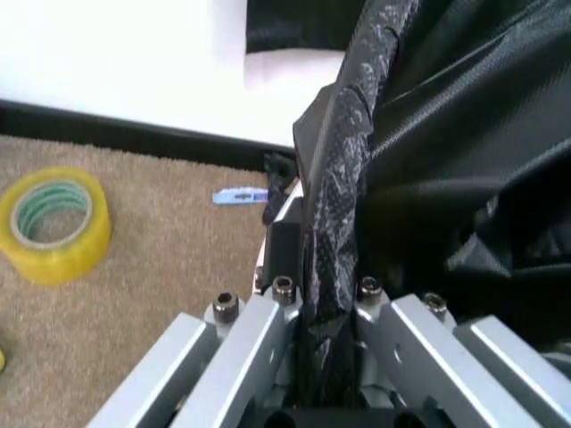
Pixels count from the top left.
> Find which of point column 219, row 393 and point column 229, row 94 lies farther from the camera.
point column 229, row 94
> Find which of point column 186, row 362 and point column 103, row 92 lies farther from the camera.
point column 103, row 92
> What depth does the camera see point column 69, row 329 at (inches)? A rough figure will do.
14 inches
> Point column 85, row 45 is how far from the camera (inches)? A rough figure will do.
15 inches
